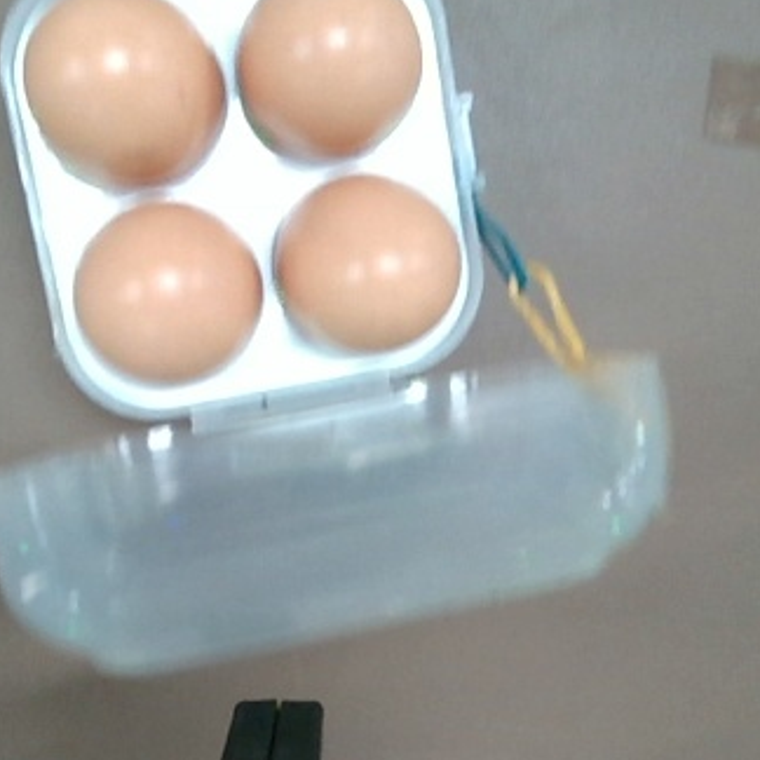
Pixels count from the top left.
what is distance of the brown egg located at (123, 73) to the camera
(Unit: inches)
roughly 7.4 in

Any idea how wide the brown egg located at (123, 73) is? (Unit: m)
roughly 0.042 m

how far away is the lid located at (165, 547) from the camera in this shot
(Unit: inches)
roughly 8.1 in

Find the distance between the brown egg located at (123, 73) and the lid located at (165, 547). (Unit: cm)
roughly 10.3 cm

